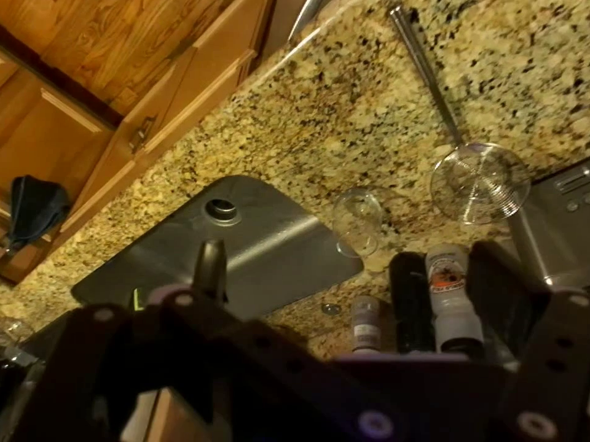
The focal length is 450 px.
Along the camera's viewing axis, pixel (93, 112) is 1.827 meters out.
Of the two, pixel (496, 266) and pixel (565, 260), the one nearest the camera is pixel (496, 266).
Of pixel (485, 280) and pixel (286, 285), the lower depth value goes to pixel (485, 280).
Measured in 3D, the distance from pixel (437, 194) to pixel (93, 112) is 1.547 meters.
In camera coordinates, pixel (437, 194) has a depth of 0.804 meters.
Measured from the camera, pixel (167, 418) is 1.469 meters away.
